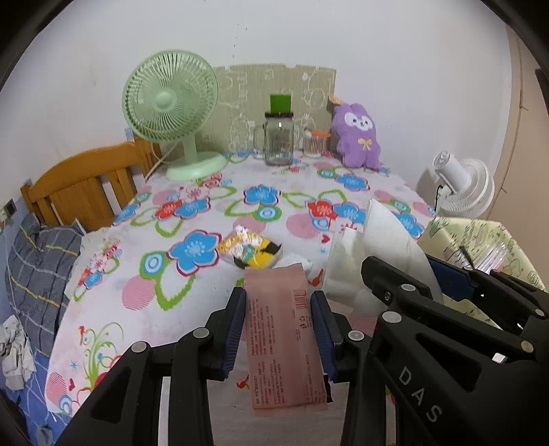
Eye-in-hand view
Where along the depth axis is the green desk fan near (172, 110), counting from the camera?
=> about 0.326 m
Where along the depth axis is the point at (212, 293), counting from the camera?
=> about 0.242 m
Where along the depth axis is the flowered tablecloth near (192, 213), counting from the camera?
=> about 0.369 m
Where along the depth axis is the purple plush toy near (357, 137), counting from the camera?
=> about 0.501 m
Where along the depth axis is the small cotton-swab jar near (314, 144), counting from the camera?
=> about 0.554 m
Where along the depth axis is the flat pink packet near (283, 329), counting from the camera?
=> about 0.106 m
